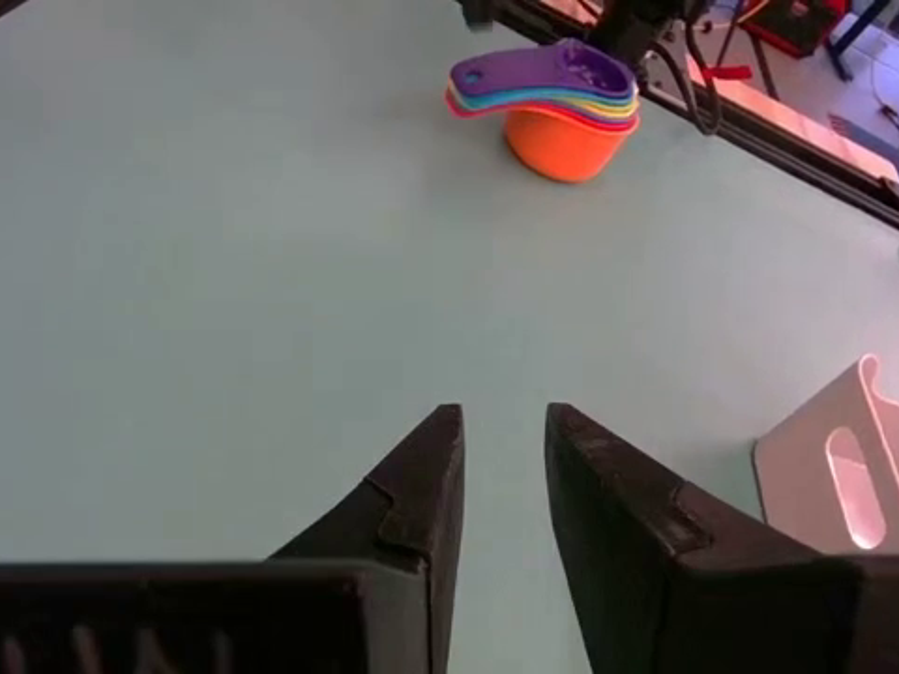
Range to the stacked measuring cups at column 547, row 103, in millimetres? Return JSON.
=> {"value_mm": 376}
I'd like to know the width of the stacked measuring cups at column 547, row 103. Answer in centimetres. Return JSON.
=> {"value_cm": 10.6}
